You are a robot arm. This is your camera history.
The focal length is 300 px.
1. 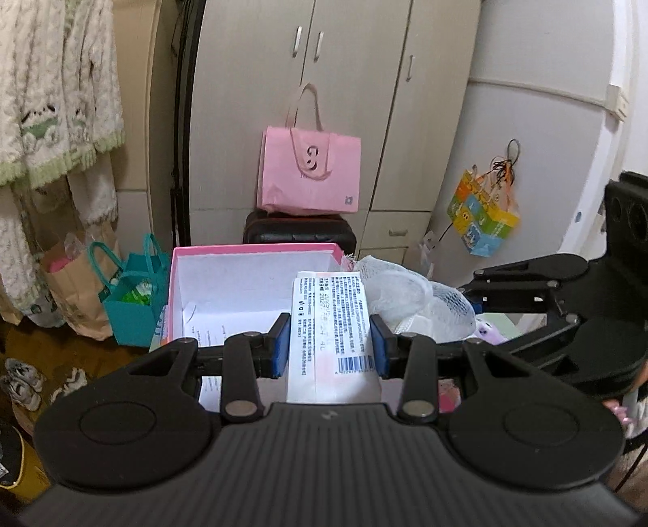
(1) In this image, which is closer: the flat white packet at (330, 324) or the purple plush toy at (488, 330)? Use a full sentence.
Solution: Measured from the camera, the closer of the flat white packet at (330, 324) and the purple plush toy at (488, 330) is the flat white packet.
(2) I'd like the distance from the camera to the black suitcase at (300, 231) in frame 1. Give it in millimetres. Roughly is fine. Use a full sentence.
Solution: The range from the camera to the black suitcase at (300, 231) in frame 1 is 924 millimetres.
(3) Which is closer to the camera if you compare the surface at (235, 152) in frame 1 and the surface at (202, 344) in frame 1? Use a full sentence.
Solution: Measured from the camera, the closer of the surface at (235, 152) in frame 1 and the surface at (202, 344) in frame 1 is the surface at (202, 344) in frame 1.
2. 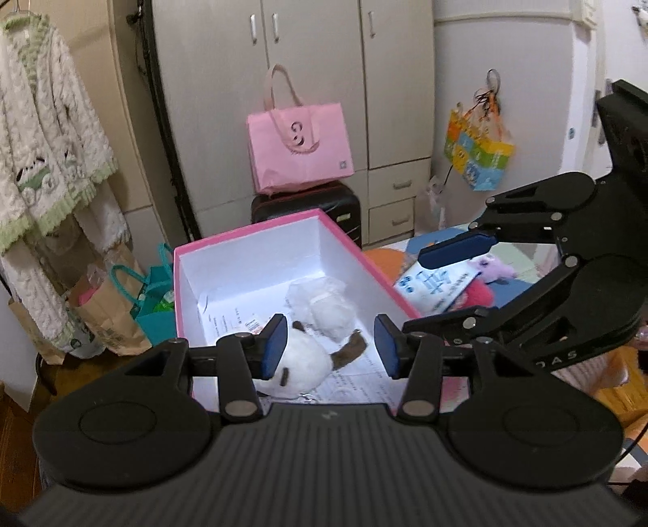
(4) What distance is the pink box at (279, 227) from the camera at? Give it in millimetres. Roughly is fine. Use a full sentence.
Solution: Measured from the camera, the pink box at (279, 227) is 398 millimetres away.
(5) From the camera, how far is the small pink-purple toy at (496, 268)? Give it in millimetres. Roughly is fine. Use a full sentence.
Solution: In camera coordinates, the small pink-purple toy at (496, 268) has a depth of 403 millimetres.
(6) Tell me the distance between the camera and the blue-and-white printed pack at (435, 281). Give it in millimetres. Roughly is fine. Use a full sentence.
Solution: The distance between the lens and the blue-and-white printed pack at (435, 281) is 372 millimetres.
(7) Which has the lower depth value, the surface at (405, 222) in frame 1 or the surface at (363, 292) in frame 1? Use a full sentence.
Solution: Measured from the camera, the closer of the surface at (405, 222) in frame 1 and the surface at (363, 292) in frame 1 is the surface at (363, 292) in frame 1.
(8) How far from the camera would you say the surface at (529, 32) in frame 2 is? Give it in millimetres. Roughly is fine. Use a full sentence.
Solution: From the lens, the surface at (529, 32) in frame 2 is about 576 millimetres away.
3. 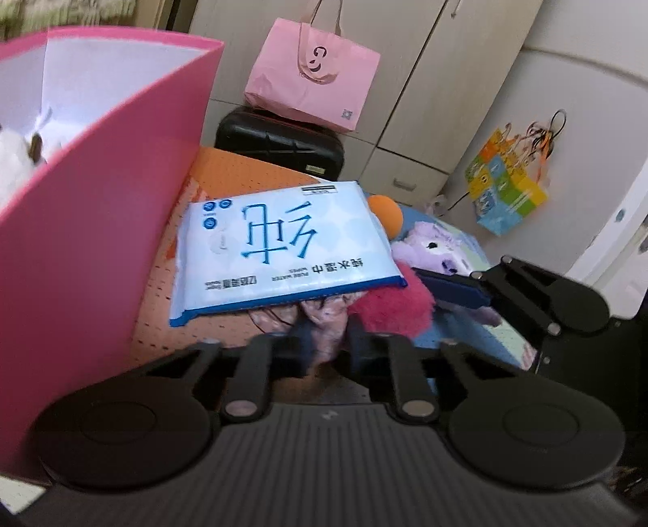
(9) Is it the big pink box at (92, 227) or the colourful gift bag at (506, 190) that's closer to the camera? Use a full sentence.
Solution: Of the big pink box at (92, 227) and the colourful gift bag at (506, 190), the one in front from the camera's view is the big pink box.
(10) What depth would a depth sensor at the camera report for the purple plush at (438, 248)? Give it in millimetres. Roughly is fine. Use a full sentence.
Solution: The distance from the camera to the purple plush at (438, 248) is 223 millimetres.
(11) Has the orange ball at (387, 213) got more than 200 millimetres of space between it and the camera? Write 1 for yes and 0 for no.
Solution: 1
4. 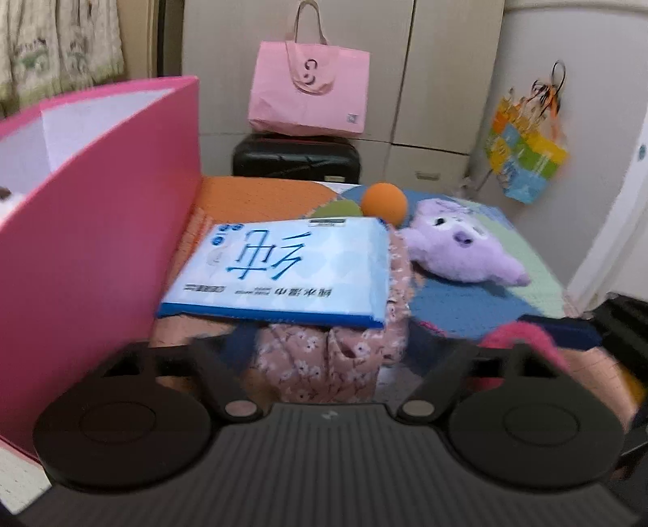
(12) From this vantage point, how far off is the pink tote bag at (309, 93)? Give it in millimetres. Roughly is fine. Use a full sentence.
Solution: The camera is separated from the pink tote bag at (309, 93) by 730 millimetres.
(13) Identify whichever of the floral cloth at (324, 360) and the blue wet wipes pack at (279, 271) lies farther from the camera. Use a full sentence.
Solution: In this photo, of the floral cloth at (324, 360) and the blue wet wipes pack at (279, 271), the more distant one is the blue wet wipes pack.
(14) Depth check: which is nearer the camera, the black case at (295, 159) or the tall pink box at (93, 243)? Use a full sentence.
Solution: Of the black case at (295, 159) and the tall pink box at (93, 243), the shallower in depth is the tall pink box.
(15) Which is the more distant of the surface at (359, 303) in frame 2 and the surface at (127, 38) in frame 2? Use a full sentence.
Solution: Ranking the surface at (359, 303) in frame 2 and the surface at (127, 38) in frame 2 by depth, the farther comes out as the surface at (127, 38) in frame 2.
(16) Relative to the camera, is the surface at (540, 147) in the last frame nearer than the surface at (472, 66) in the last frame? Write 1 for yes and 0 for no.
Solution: 1
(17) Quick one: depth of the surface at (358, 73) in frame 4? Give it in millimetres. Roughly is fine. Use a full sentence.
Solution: From where the picture was taken, the surface at (358, 73) in frame 4 is about 725 millimetres away.
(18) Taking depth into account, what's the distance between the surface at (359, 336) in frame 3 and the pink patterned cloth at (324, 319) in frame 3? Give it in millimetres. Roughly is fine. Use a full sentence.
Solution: The distance from the surface at (359, 336) in frame 3 to the pink patterned cloth at (324, 319) in frame 3 is 26 millimetres.
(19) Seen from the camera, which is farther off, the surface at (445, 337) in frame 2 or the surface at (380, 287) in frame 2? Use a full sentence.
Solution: Measured from the camera, the farther of the surface at (445, 337) in frame 2 and the surface at (380, 287) in frame 2 is the surface at (380, 287) in frame 2.
